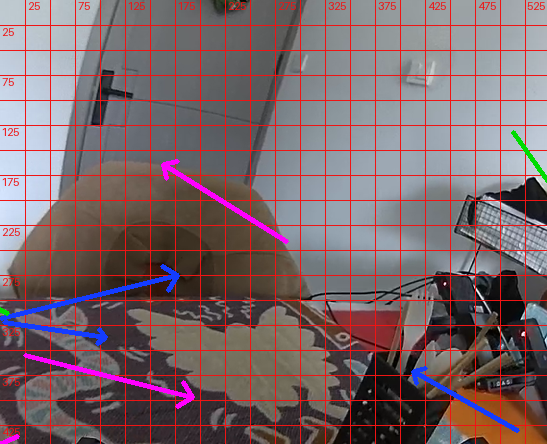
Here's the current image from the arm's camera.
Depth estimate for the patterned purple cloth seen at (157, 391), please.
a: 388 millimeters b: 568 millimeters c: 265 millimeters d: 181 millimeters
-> a
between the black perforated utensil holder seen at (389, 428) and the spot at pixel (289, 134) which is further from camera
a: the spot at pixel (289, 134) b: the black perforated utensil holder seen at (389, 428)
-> a
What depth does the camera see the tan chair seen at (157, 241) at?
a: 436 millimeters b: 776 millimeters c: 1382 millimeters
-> b
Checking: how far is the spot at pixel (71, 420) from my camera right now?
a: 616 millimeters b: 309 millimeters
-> b
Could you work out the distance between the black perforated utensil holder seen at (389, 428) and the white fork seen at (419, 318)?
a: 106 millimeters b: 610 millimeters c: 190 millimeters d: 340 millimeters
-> a
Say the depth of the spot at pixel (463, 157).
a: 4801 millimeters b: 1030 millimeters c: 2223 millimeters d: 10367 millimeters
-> b
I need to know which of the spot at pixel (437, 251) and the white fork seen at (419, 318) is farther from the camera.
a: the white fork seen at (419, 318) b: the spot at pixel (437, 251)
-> b
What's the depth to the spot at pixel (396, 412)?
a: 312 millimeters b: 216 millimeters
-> a
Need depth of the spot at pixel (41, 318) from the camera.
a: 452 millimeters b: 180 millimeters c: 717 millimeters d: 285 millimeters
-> a
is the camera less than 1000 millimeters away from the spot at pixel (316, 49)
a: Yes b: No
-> b
